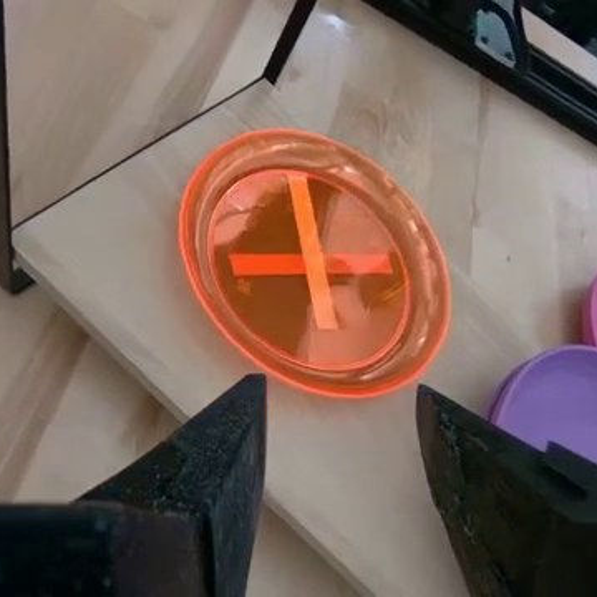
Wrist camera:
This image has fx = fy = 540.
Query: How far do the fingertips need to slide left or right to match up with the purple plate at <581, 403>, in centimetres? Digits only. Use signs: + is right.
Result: 16.3
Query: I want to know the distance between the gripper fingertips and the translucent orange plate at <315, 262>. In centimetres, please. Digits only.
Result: 18.7
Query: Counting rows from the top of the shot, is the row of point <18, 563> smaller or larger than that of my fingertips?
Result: larger
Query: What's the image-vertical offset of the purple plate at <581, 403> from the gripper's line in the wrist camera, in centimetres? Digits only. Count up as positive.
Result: -11.0
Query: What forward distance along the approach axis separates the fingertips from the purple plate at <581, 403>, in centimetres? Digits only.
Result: 17.6
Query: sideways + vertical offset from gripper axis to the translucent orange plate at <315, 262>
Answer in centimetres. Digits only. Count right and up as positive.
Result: (0.7, -2.8)
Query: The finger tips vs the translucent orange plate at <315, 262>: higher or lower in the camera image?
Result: lower
